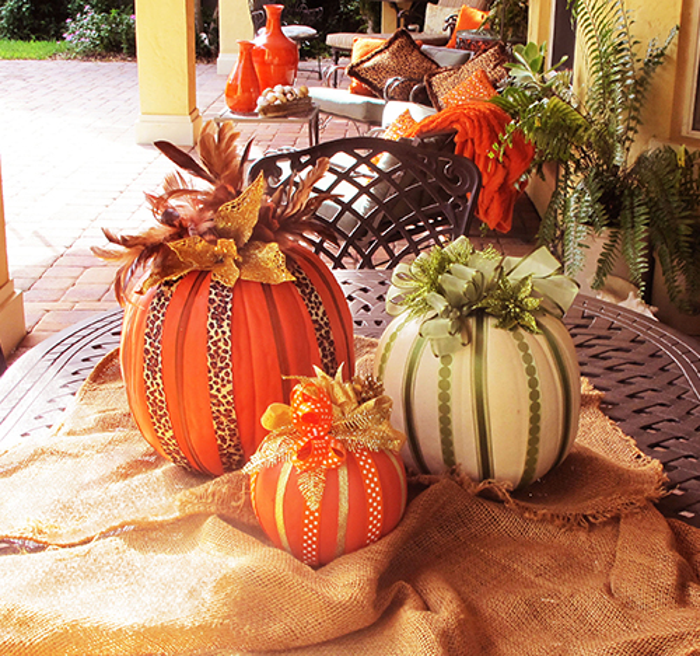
* **the orange pumpkin seen at (227,358) to the small orange pumpkin seen at (328,478) dist:** 0.20 meters.
* **point (223,226) to the white pumpkin with green stripes seen at (483,398) straight line:** 0.35 meters.
* **3D dist point (447,505) to point (112,440):** 0.48 meters.
* **point (223,226) distance to camera:** 1.44 meters.
* **depth at the white pumpkin with green stripes seen at (483,398):** 1.44 meters.
* **distance from camera to the orange pumpkin seen at (227,358):** 1.45 meters.
* **depth reading for the small orange pumpkin seen at (328,478):** 1.35 meters.
